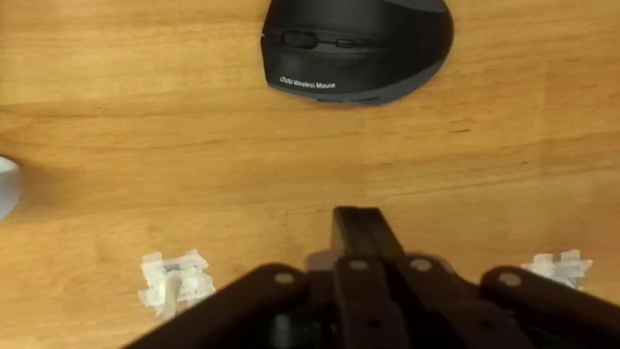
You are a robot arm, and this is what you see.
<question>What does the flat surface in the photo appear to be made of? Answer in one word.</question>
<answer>Wood</answer>
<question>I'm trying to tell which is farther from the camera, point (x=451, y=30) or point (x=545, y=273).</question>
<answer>point (x=545, y=273)</answer>
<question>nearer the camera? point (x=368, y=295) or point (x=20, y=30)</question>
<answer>point (x=368, y=295)</answer>
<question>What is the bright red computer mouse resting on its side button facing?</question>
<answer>The mouse is black, not red.</answer>
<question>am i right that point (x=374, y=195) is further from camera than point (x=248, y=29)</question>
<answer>yes</answer>
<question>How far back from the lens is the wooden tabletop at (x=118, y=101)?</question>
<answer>approximately 29.5 cm</answer>
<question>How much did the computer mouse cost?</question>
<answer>The photo can't tell us what the mouse cost.</answer>
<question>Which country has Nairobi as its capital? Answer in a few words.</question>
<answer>Kenya</answer>
